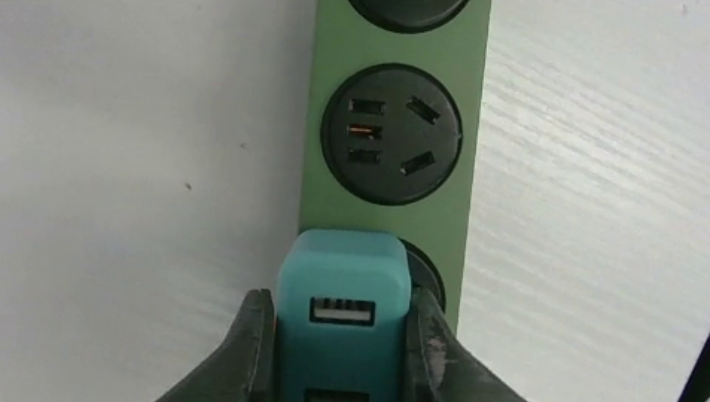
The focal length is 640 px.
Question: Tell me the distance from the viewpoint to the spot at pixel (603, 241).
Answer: 203 millimeters

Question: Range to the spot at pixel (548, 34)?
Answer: 198 millimeters

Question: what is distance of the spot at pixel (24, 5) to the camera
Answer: 189 millimeters

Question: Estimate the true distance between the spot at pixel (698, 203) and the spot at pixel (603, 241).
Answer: 33 millimeters

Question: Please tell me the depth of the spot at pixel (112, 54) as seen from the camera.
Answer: 191 millimeters

